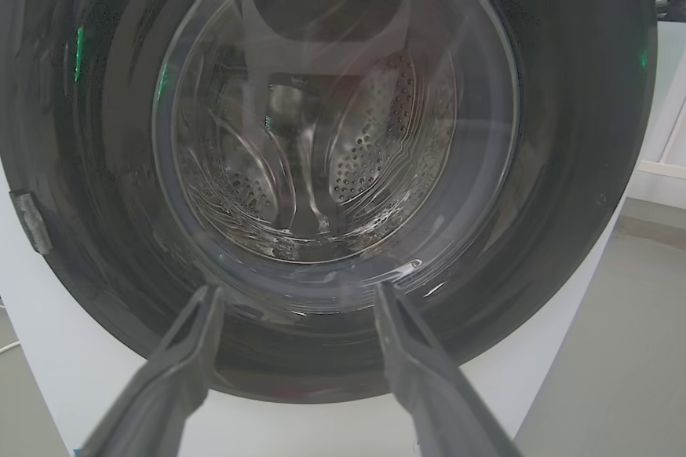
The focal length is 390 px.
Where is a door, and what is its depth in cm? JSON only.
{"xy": [67, 197], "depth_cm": 28.2}
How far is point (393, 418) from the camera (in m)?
0.504
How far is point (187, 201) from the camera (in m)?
0.347
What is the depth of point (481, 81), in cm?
32.7
